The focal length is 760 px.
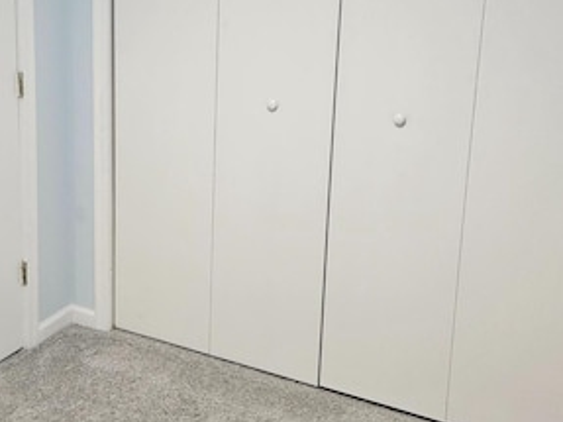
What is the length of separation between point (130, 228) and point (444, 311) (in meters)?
1.24

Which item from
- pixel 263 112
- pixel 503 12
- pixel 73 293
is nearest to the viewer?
pixel 503 12

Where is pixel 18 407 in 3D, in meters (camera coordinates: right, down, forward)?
(-0.91, 0.68, 2.66)

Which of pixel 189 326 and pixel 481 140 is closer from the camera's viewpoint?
pixel 481 140

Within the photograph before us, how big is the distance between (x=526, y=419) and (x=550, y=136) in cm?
92

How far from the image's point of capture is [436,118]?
8.06 feet

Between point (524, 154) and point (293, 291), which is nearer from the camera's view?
point (524, 154)

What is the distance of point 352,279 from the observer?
2.75 meters

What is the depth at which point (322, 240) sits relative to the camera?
275cm

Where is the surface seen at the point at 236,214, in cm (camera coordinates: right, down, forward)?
(-17, 1, 287)

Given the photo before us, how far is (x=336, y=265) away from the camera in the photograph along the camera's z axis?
2759mm

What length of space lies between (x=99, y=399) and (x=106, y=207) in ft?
2.44

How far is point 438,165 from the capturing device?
2504 mm

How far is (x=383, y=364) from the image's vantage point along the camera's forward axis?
280 centimetres

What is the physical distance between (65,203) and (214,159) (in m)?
0.70

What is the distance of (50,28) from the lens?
276 cm

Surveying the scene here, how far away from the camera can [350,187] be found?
2.65 m

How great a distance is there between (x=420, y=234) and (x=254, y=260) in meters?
0.64

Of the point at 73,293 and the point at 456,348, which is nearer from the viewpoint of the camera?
the point at 456,348

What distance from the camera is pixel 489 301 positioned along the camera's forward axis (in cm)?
257

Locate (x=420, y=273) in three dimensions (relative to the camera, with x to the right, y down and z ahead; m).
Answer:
(0.45, 0.20, 2.64)

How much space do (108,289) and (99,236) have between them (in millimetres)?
239

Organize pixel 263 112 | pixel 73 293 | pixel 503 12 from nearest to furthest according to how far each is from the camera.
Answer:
pixel 503 12 < pixel 263 112 < pixel 73 293
